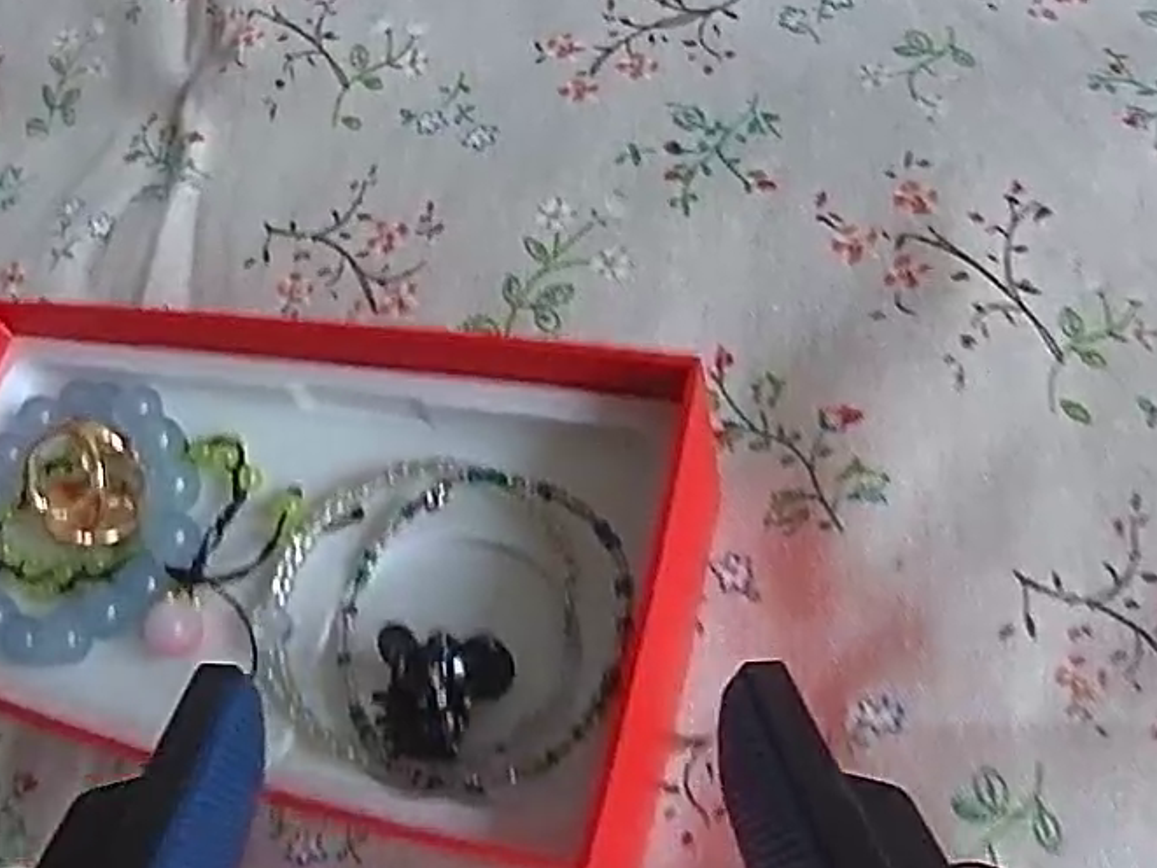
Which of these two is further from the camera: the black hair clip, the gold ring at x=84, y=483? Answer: the gold ring
